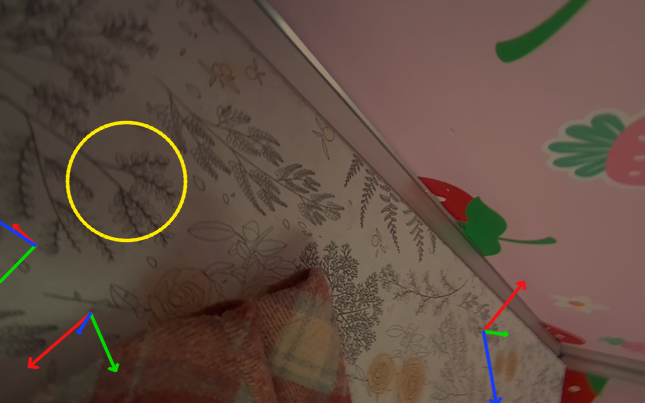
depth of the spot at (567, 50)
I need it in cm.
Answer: 15.3 centimetres.
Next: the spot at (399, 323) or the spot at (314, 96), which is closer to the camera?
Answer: The spot at (314, 96).
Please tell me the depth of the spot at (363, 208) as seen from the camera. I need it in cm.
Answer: 22.0 centimetres.
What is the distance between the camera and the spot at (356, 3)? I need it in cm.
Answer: 18.0 centimetres.
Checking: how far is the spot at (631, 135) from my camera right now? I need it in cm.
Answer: 17.2 centimetres.
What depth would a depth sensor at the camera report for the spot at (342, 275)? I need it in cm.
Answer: 20.5 centimetres.
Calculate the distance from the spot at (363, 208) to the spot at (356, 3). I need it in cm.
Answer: 10.6 centimetres.
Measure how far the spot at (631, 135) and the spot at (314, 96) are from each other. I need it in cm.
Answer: 17.8 centimetres.
